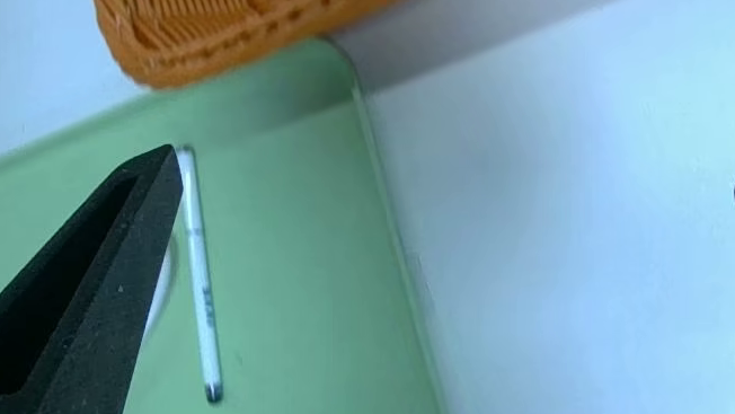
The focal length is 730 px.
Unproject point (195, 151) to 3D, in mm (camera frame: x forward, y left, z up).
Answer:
(409, 95, 31)

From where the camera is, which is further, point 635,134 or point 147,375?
point 147,375

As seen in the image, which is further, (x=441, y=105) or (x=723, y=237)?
(x=441, y=105)

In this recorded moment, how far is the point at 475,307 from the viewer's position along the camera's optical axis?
34.8 centimetres

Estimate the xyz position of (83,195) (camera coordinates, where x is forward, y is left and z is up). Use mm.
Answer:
(437, 167, 7)

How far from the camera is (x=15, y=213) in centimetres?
45.7

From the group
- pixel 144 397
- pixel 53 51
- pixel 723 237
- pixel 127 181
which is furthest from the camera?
pixel 53 51

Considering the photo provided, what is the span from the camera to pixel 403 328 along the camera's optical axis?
1.180ft

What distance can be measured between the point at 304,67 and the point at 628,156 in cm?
17.0

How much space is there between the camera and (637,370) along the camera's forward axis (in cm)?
31.9

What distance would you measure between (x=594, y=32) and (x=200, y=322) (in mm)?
249

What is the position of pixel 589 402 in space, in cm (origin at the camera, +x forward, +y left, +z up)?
(32.6, -10.0, -8.8)

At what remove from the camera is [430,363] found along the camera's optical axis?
352mm

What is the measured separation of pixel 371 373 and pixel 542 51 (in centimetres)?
17.7

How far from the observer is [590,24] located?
335mm

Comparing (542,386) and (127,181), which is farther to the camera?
(542,386)

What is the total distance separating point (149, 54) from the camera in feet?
1.054

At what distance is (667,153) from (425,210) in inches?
4.52

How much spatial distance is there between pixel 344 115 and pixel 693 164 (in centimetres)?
16.9

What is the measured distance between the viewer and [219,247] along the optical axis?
15.77 inches

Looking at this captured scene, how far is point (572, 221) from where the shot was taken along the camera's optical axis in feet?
1.093

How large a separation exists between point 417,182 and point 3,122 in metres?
0.278

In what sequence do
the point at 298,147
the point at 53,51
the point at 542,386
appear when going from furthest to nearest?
the point at 53,51 → the point at 298,147 → the point at 542,386
